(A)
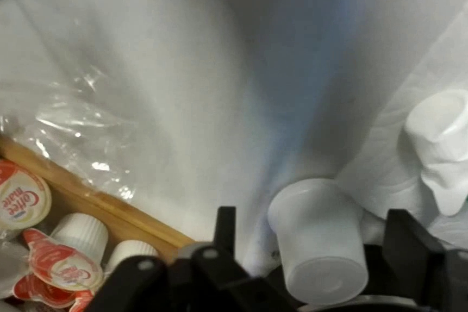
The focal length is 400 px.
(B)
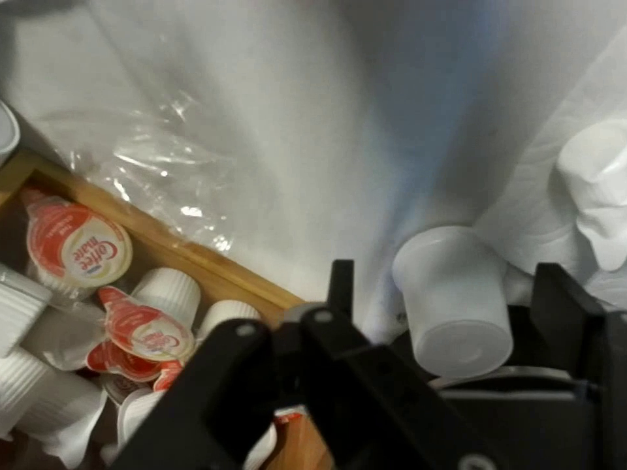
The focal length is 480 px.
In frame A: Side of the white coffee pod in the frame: right.
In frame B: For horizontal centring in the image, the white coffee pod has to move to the left.
